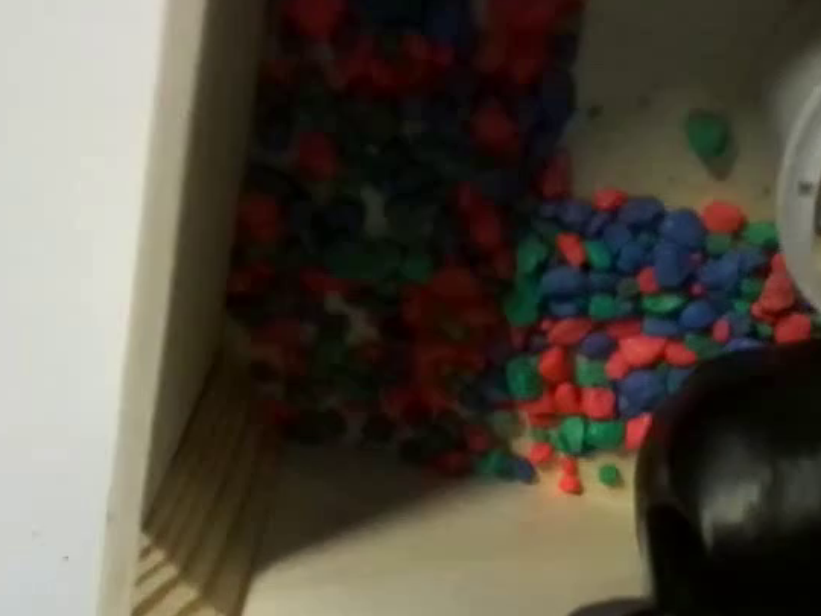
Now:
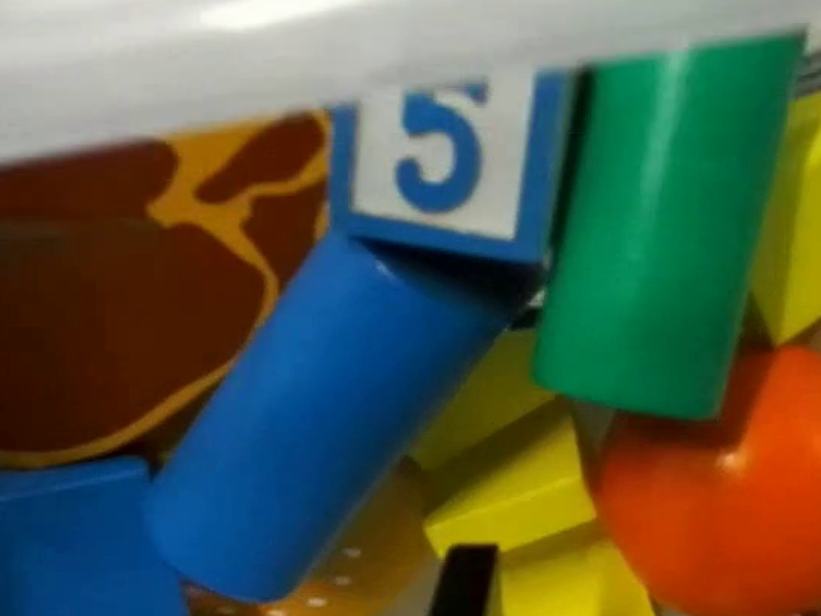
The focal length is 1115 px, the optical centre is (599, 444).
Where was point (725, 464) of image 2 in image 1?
out of view
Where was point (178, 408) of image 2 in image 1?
out of view
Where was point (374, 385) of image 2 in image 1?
out of view
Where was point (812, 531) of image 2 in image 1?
out of view
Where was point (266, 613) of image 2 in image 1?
out of view
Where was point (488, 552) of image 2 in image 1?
on the gripper
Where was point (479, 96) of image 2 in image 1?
out of view
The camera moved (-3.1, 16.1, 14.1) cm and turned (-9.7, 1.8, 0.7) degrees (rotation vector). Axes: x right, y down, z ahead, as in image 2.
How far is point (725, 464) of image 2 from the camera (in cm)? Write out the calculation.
In image 1: out of view, so can't triangulate
Estimated depth ≈ 18.3 cm
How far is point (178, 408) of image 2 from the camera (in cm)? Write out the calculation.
In image 1: out of view, so can't triangulate
Estimated depth ≈ 18.0 cm
